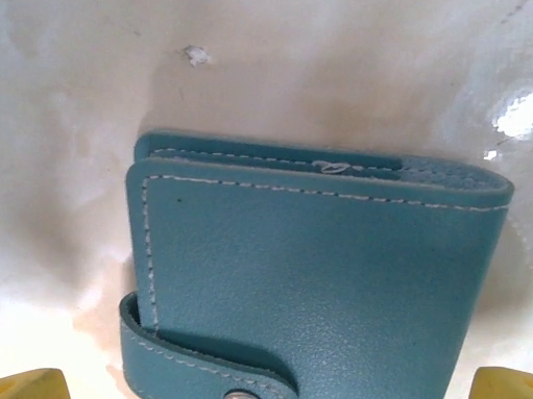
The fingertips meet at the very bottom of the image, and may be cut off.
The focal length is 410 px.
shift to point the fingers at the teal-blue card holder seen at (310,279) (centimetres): right 1, up 3
